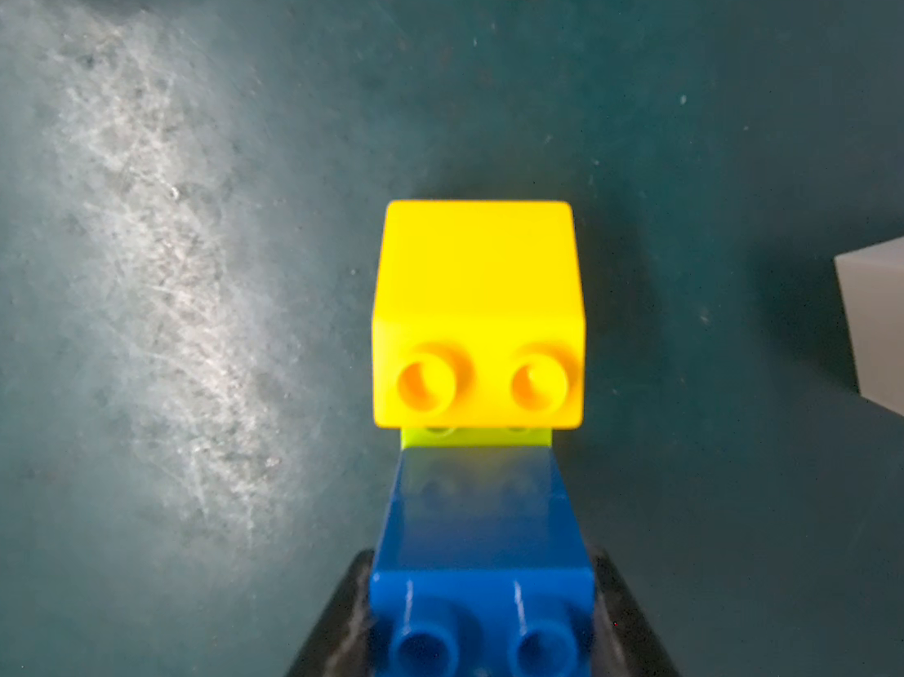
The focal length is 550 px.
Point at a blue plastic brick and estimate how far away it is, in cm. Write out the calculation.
Pixel: (483, 575)
Opposite edges: (371, 608), (592, 608)
Apparent size = 592 - 371 = 221 px
Actual size: about 3.1 cm
Distance from the camera = focal length * actual size / apparent size = 550 * 3.1 / 221 = 7.7 cm
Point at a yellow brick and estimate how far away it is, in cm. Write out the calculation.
Pixel: (478, 313)
Opposite edges: (478, 201), (478, 426)
Apparent size = 426 - 201 = 225 px
Actual size: about 4.0 cm
Distance from the camera = focal length * actual size / apparent size = 550 * 4.0 / 225 = 9.8 cm
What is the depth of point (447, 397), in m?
0.090
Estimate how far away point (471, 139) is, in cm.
12.1
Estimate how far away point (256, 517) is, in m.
0.126
